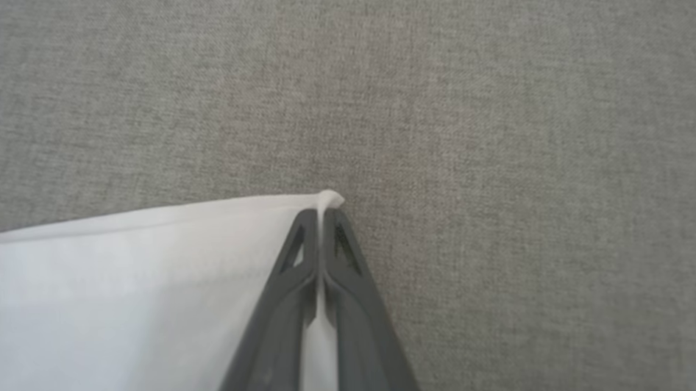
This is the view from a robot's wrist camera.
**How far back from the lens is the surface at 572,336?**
9.8 cm

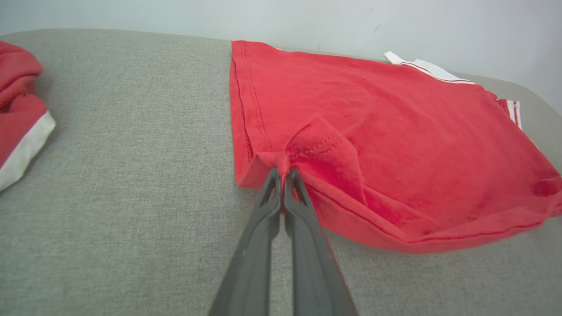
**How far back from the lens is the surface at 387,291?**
14.1 cm

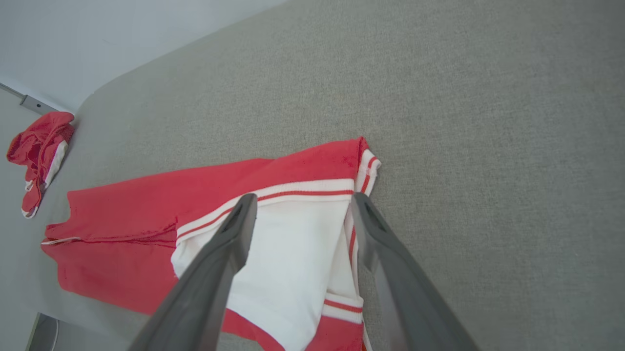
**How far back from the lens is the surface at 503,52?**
18.9 cm

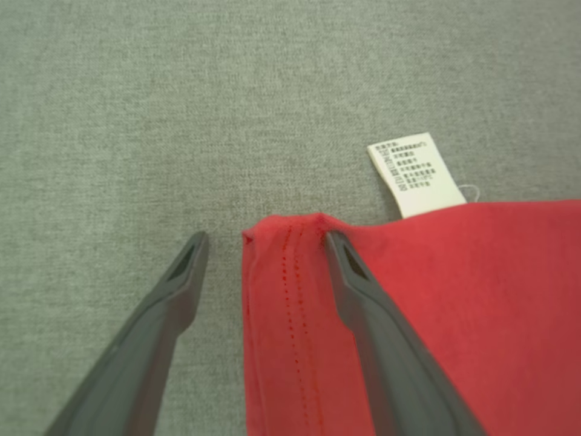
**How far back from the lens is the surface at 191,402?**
8.8 cm

